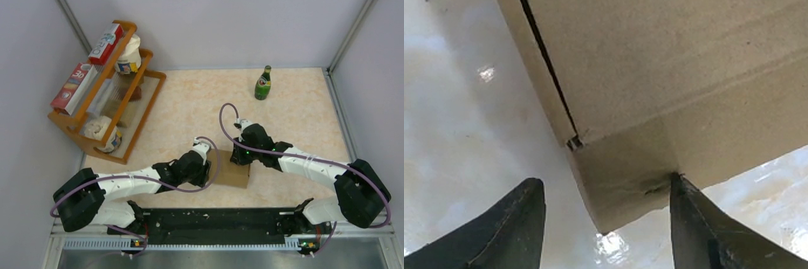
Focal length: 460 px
**Relative to the TCP, is the box at (725,1) off to the right? (Y/N)**
Y

**Determine if the end effector, advanced 0.91 centimeters along its pointing direction, would still be short of the box at (725,1). (Y/N)**
Y

